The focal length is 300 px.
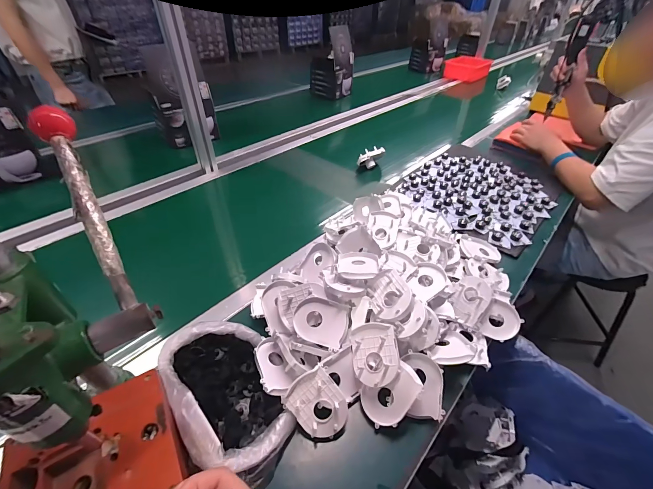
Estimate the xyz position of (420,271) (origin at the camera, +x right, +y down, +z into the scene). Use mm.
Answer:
(156, 44, 505)

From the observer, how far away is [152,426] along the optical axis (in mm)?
341

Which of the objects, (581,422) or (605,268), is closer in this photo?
(581,422)

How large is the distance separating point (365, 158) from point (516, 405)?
758 mm

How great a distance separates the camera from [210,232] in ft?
3.129

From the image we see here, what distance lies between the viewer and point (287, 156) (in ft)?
3.440

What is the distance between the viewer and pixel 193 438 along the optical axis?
13.65 inches

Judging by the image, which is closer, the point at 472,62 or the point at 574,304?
the point at 574,304

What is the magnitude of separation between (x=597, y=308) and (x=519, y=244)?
884 millimetres

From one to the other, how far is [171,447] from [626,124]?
1391 millimetres

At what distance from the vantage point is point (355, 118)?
4.121ft

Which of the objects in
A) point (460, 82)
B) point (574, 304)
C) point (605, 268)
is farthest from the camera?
point (460, 82)

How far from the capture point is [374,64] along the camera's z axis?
1930 mm

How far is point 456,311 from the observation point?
20.37 inches

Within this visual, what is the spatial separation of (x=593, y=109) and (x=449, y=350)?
106.7cm

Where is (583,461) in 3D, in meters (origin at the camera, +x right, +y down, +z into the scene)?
(0.573, 0.484, 0.679)

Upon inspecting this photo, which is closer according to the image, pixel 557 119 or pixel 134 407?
pixel 134 407

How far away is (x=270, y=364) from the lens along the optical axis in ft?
1.422

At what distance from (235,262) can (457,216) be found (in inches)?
30.18

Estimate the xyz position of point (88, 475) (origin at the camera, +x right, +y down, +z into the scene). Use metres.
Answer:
(-0.258, 0.250, 0.329)

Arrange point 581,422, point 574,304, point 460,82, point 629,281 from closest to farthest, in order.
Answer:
point 581,422 → point 629,281 → point 574,304 → point 460,82

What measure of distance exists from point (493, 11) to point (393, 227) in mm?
1760

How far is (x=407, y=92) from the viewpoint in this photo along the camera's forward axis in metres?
1.527
